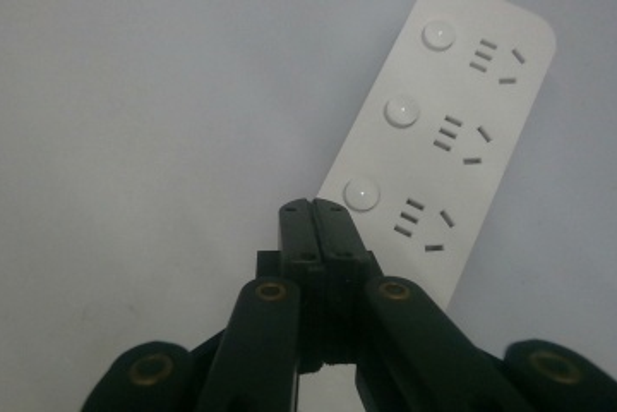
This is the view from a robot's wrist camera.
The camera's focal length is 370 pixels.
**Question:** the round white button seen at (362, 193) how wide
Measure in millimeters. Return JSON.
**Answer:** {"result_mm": 15}

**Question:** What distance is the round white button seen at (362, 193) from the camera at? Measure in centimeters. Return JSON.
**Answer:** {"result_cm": 15.9}

